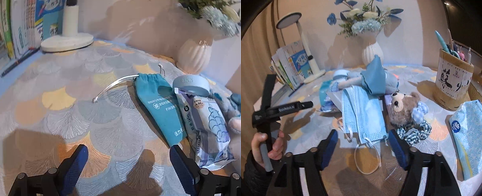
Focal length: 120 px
Question: The teal drawstring pouch at (159, 107): less than 3 in from camera?
Answer: No.

Question: Looking at this photo, what's the depth of the pale blue snack packet at (208, 127), in inches? Digits only.
Answer: 4.4

Question: What is the distance between the pale blue snack packet at (208, 127) and the teal drawstring pouch at (159, 107), measured point to point, in inches? Digits only.
Answer: 2.7

Question: distance camera the surface at (133, 58)
[inches] Digits only.
Answer: 10.5

Question: How far would I have to move to get from the surface at (149, 185) to the surface at (113, 55) in a straight line, in inches? Digits only.
Answer: 9.9

